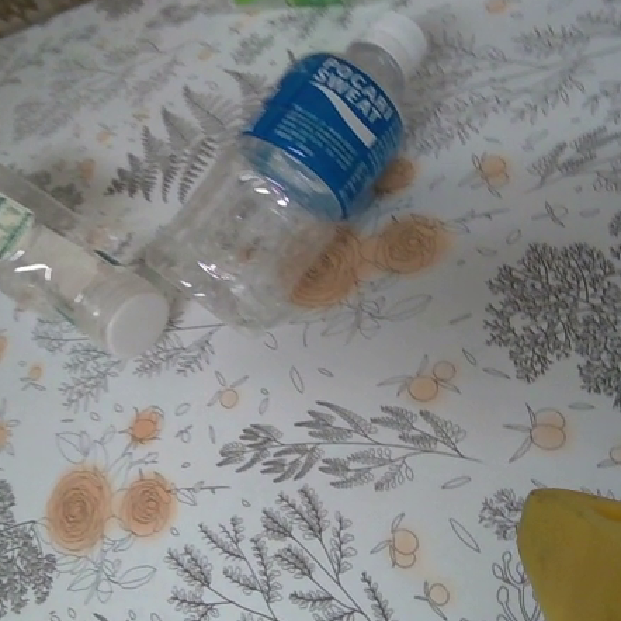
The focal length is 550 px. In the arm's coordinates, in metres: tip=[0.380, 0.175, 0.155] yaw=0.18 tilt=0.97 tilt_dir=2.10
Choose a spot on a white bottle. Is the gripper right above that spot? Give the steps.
White bottle: at (55, 260)
Where the gripper would land: (408, 545)
Error right in the image ≈ -0.147 m
Error up in the image ≈ 0.136 m
Image right, in the arm's axes = (cos(yaw), sin(yaw)) = (cos(0.18), sin(0.18)) = (0.984, 0.179)
Image up, in the arm's axes = (-sin(yaw), cos(yaw)) = (-0.179, 0.984)
Move = error right × image right + error up × image up = -0.147 × (0.984, 0.179) + 0.136 × (-0.179, 0.984) = (-0.169, 0.108) m
Target = tip + move = (0.380, 0.175) + (-0.169, 0.108) = (0.211, 0.283) m
Distance to move = √((-0.169)² + 0.108²) = 0.201 m
Lined up (within 0.02 m)? 0.201 ≥ 0.02, so no
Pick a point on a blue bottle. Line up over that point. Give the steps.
Blue bottle: at (308, 156)
Where the gripper would land: (408, 545)
Error right in the image ≈ -0.009 m
Error up in the image ≈ 0.144 m
Image right, in the arm's axes = (cos(yaw), sin(yaw)) = (cos(0.18), sin(0.18)) = (0.984, 0.179)
Image up, in the arm's axes = (-sin(yaw), cos(yaw)) = (-0.179, 0.984)
Move = error right × image right + error up × image up = -0.009 × (0.984, 0.179) + 0.144 × (-0.179, 0.984) = (-0.035, 0.140) m
Target = tip + move = (0.380, 0.175) + (-0.035, 0.140) = (0.345, 0.315) m
Distance to move = √((-0.035)² + 0.140²) = 0.144 m
Lined up before moving (within 0.02 m)? 0.144 ≥ 0.02, so no
